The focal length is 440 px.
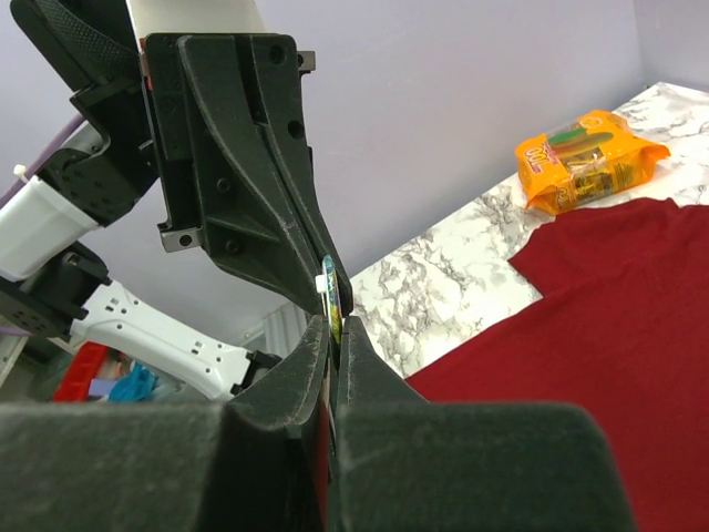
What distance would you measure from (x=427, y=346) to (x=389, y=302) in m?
0.13

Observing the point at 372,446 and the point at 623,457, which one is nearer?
the point at 372,446

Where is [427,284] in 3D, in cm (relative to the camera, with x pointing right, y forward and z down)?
(11.2, 70.1, 2.6)

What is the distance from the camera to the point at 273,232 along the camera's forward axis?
0.18 metres

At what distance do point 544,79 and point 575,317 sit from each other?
44.0 cm

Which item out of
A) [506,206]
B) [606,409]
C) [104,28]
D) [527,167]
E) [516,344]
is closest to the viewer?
[104,28]

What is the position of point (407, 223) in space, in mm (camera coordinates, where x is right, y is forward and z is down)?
(93, 820, -85)

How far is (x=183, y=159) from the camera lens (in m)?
0.19

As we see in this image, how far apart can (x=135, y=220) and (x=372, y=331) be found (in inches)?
16.76

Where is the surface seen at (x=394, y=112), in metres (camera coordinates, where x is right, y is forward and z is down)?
(0.061, 0.704, -0.253)

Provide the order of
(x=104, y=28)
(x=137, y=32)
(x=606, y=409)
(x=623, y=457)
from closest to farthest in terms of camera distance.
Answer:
(x=137, y=32), (x=104, y=28), (x=623, y=457), (x=606, y=409)

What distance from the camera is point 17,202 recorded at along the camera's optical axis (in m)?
0.34

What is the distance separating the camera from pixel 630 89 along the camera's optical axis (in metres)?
0.78

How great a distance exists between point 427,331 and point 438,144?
0.33 m

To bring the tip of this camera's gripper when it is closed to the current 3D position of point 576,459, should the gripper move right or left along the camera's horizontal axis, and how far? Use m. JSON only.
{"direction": "right", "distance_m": 0.022}

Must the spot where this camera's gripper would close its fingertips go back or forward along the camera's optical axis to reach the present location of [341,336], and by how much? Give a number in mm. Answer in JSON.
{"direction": "back", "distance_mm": 25}

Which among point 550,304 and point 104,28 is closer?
point 104,28

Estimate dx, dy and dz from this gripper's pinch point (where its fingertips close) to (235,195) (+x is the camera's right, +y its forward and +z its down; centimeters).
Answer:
(-5.1, 5.5, -5.4)

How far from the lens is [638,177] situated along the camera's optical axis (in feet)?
1.98

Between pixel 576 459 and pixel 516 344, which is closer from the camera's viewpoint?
pixel 576 459

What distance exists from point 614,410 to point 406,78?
53.7cm

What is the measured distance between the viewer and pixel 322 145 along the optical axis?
2.309 ft

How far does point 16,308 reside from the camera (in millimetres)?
426

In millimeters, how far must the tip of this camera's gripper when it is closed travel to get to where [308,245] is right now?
38

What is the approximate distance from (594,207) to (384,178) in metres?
0.33

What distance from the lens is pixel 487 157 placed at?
0.79m

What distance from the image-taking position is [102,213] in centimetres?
31.6
